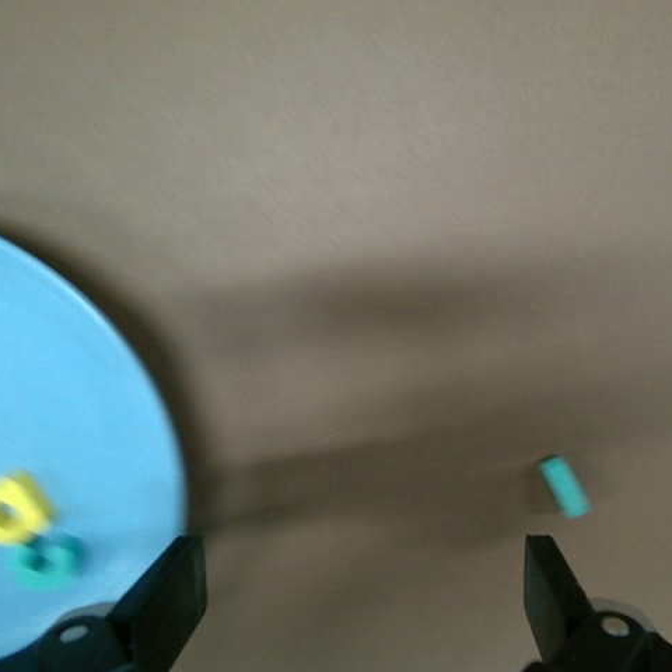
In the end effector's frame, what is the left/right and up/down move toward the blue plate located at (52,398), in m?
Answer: left 0.123, up 0.037
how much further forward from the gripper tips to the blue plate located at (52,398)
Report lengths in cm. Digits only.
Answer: 4.6
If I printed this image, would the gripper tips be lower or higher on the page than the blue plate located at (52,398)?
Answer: lower
